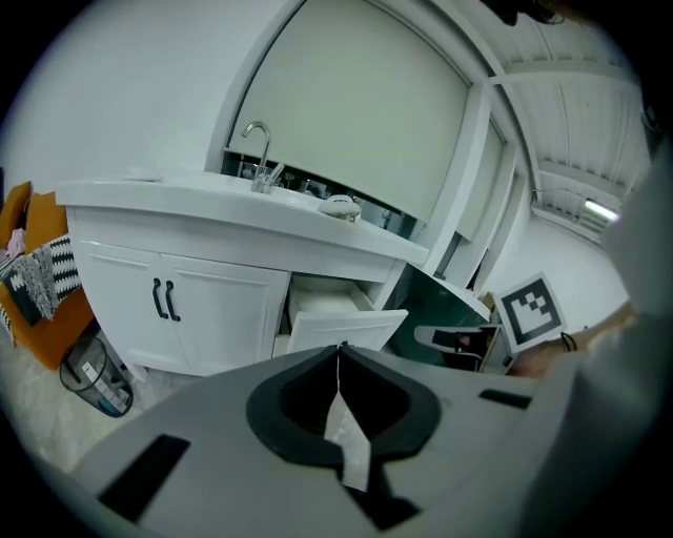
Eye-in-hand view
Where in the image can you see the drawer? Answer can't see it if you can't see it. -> column 339, row 318
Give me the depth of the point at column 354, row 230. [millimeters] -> About 323 mm
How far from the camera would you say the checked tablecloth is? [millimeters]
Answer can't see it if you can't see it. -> can't see it
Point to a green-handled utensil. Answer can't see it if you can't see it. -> can't see it
